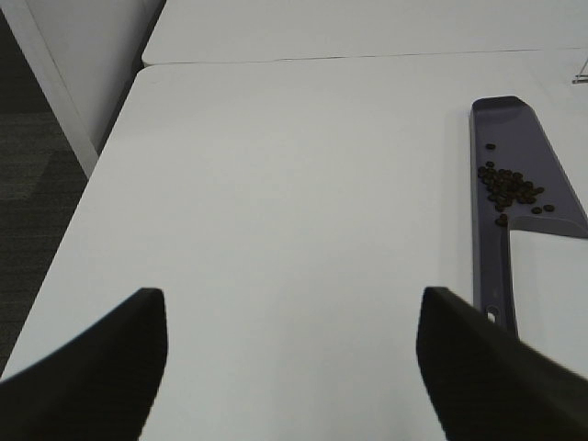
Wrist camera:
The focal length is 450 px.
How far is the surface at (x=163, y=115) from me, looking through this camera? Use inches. 23.7 in
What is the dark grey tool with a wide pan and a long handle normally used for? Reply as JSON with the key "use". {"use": "scooping up small loose items"}
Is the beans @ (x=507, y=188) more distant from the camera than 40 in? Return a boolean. false
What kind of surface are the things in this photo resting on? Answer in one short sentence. They are resting on a smooth white tabletop.
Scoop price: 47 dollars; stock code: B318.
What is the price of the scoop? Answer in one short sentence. The scoop costs 47 dollars.
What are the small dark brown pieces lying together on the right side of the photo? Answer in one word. Beans
